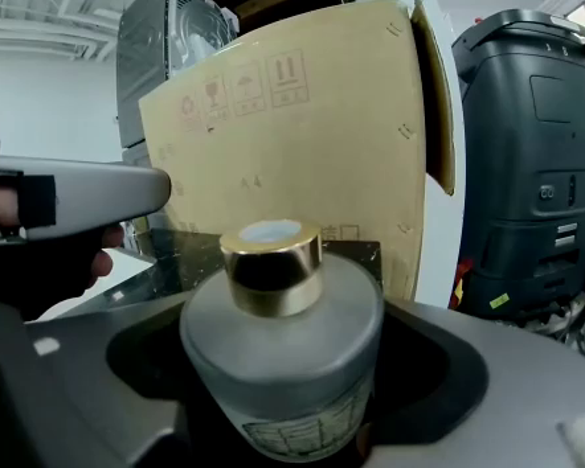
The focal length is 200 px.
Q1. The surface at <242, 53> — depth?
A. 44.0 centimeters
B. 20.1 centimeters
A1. B.

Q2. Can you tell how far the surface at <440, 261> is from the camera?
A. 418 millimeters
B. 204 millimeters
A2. A.

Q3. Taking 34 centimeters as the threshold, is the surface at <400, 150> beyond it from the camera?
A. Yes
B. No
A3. B.

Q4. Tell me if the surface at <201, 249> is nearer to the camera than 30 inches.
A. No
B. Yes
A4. B.

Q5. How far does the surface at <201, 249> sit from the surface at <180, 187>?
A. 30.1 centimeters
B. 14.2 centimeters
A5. B.

